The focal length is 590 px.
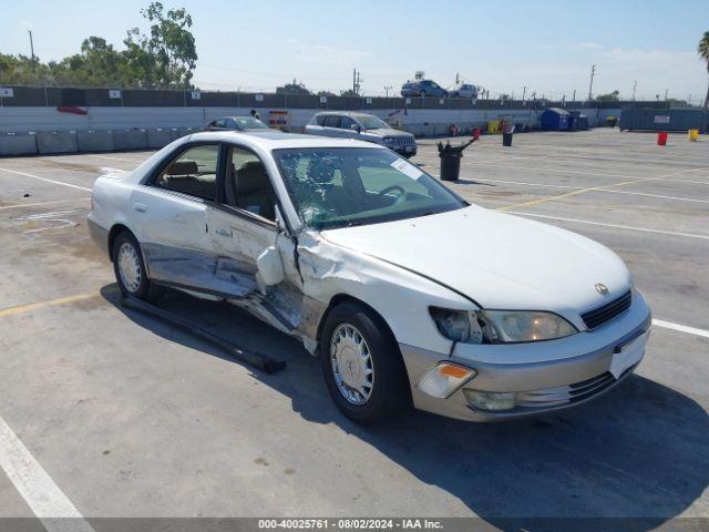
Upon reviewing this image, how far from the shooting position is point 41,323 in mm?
5109

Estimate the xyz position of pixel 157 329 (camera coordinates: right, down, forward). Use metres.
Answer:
(-1.65, 0.54, 4.94)

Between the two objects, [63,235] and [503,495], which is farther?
[63,235]

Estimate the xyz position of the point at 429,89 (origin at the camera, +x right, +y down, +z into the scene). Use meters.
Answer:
(6.56, -15.51, 51.59)

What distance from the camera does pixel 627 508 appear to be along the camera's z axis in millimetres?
2789

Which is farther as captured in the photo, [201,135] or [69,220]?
[69,220]

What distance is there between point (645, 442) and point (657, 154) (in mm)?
27212

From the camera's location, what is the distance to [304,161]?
4273 mm

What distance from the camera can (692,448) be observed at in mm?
3277

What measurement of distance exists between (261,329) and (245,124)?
1879cm

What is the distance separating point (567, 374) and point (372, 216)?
1649mm

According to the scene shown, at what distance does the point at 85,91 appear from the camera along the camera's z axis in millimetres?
26562

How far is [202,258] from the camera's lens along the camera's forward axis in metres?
4.61

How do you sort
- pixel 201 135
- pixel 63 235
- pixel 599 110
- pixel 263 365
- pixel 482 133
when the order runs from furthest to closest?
1. pixel 599 110
2. pixel 482 133
3. pixel 63 235
4. pixel 201 135
5. pixel 263 365

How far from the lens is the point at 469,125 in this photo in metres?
46.0

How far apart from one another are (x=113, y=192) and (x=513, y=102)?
52.0 metres

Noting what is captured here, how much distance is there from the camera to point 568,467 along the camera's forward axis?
3.10 meters

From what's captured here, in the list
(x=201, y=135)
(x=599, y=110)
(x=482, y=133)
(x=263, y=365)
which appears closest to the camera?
(x=263, y=365)

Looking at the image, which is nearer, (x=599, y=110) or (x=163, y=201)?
(x=163, y=201)

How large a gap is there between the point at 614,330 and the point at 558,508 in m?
0.99

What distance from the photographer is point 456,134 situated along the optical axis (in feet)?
139

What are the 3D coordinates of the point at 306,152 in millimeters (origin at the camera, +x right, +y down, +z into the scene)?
(-358, -844, 4371)

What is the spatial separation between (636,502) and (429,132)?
3941cm
